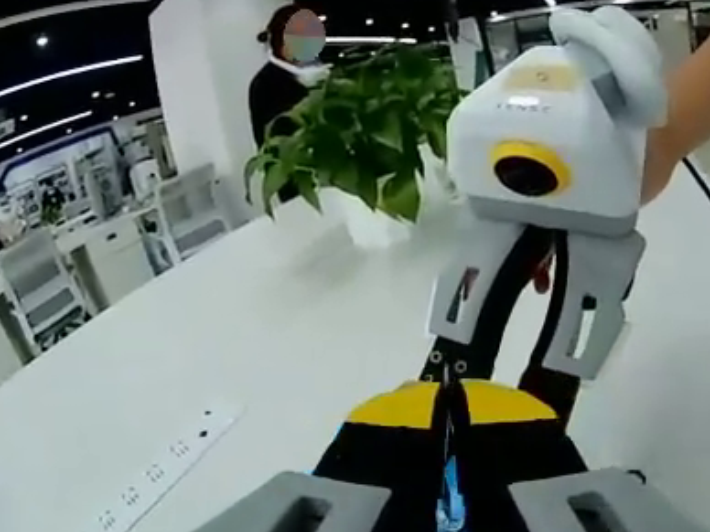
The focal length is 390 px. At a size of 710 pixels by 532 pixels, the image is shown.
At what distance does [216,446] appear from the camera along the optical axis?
1.108 feet

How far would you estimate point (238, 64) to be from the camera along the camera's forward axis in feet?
9.579

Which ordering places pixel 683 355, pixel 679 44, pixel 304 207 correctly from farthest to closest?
pixel 679 44
pixel 304 207
pixel 683 355

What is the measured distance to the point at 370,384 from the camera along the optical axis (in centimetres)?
37.0

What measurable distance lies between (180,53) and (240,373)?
3474 mm

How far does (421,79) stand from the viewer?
0.563 metres

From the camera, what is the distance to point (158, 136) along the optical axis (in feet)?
16.761

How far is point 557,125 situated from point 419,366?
1.020 ft

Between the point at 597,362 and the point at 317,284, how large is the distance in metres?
0.516

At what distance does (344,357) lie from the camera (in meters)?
0.425

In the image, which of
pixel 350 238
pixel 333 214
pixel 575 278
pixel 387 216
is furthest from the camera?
pixel 333 214

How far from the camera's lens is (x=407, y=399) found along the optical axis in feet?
0.335

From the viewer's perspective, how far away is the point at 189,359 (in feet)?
1.648

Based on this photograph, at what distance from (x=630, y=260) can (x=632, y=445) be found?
6.99 inches

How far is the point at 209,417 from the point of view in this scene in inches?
15.01

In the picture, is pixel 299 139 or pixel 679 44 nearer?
pixel 299 139

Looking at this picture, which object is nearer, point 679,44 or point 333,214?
point 333,214

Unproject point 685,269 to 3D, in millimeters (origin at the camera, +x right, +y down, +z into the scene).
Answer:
(379, 20, 332)

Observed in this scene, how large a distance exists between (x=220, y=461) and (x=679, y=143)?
1.418ft

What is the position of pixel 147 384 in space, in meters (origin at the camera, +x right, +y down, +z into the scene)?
(-0.294, 0.170, 0.464)

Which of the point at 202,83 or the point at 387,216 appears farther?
the point at 202,83

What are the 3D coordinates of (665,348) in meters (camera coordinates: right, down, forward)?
(0.268, 0.087, 0.259)

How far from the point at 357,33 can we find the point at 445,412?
560.6cm
